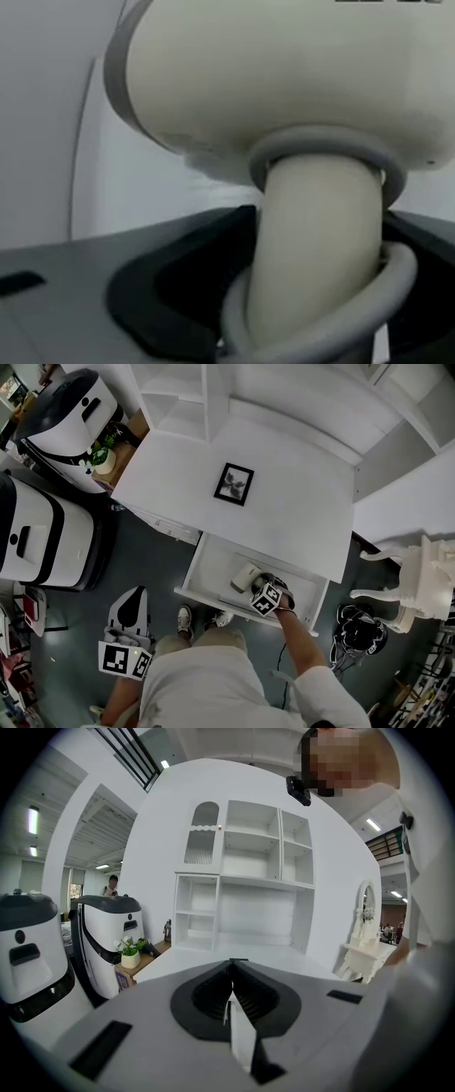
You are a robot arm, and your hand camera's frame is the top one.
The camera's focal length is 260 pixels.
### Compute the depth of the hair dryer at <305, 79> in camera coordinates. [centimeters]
~5.7 cm

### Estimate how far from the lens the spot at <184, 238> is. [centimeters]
~8.0 cm

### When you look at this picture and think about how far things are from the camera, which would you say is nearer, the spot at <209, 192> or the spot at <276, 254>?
the spot at <276, 254>

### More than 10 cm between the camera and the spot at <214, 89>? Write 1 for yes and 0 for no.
0

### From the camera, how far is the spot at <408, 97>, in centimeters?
~4.9 cm

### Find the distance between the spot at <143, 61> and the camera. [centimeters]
~7.2 cm

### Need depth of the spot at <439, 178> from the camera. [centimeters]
~11.4 cm

